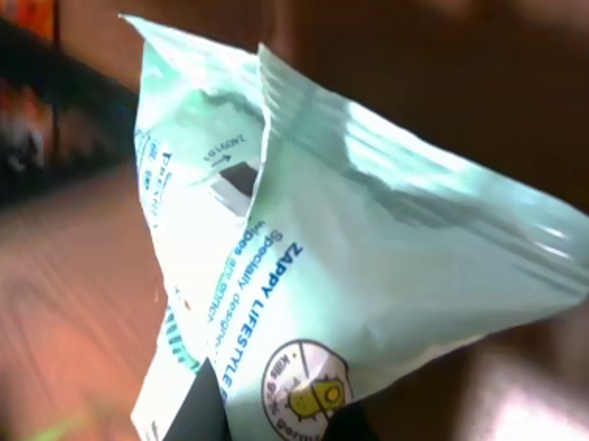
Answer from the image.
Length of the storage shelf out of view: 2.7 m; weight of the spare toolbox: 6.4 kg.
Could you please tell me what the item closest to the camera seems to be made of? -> Thin, shiny plastic film
Give me the depth of the pouch at pixel column 361, row 253. -> approx. 76 millimetres
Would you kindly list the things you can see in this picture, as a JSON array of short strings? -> ["pale green wipes packet", "dark gripper tips", "brown surface", "dark blurry bar"]
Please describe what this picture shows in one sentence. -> A pale green plastic packet of wipes with blue printing and a round cartoon logo is seen close up at the dark tips of a gripper, with a blurry brown background behind it.
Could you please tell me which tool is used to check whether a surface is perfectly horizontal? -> A spirit level
How far are the pouch at pixel column 361, row 253 and the spot at pixel column 33, row 398 from each other? -> approx. 283 millimetres
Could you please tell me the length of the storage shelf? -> 2.7 m
